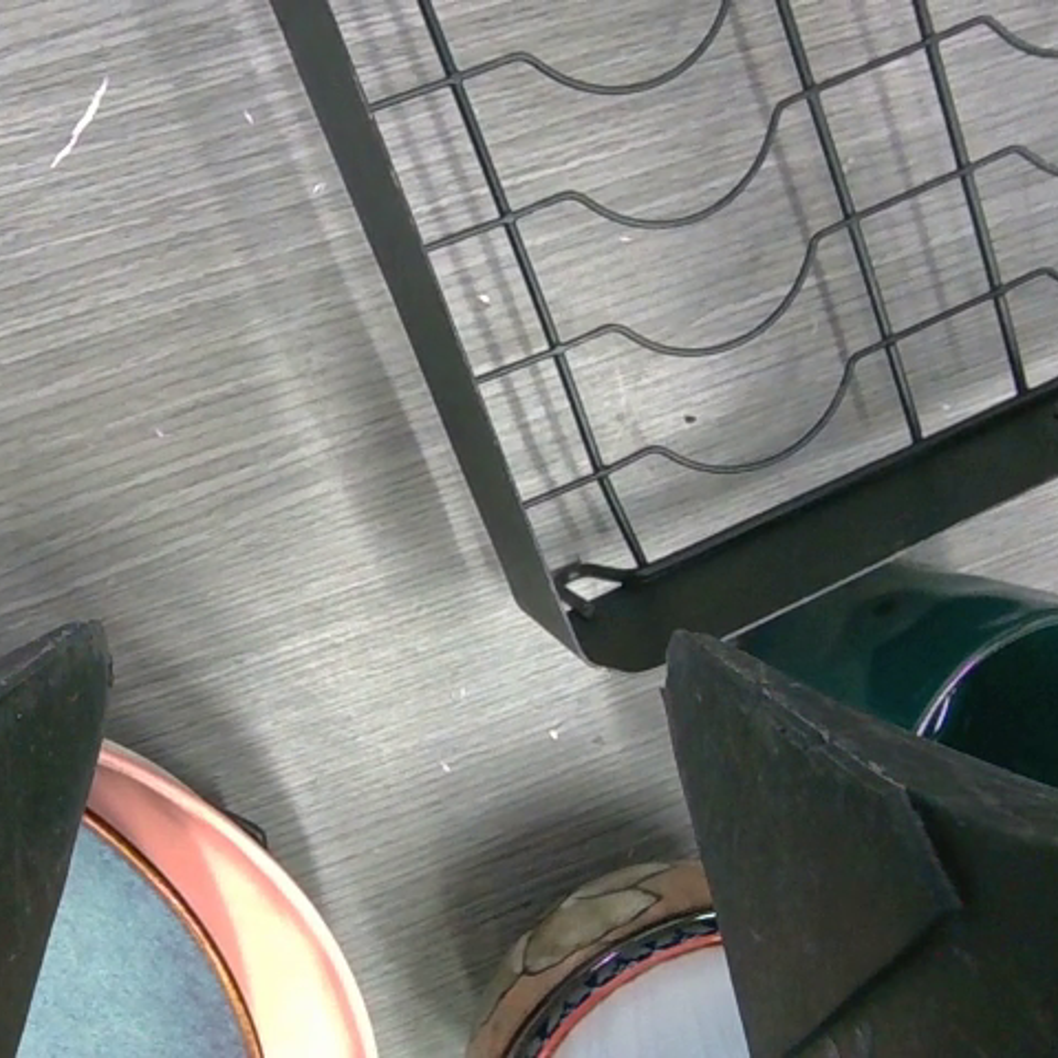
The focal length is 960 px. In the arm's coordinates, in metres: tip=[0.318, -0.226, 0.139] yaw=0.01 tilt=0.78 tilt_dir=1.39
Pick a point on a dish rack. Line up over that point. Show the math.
Dish rack: at (715, 450)
Where the gripper would land: (308, 548)
Error right in the image ≈ 0.122 m
Error up in the image ≈ 0.027 m
Image right, in the arm's axes = (cos(yaw), sin(yaw)) = (cos(0.01), sin(0.01)) = (1.000, 0.010)
Image up, in the arm's axes = (-sin(yaw), cos(yaw)) = (-0.010, 1.000)
Move = error right · image right + error up · image up = 0.122 · (1.000, 0.010) + 0.027 · (-0.010, 1.000) = (0.122, 0.028) m
Target = tip + move = (0.318, -0.226) + (0.122, 0.028) = (0.440, -0.198) m
Distance to move = √(0.122² + 0.028²) = 0.125 m
Already lined up (within 0.02 m)? 0.125 ≥ 0.02, so no
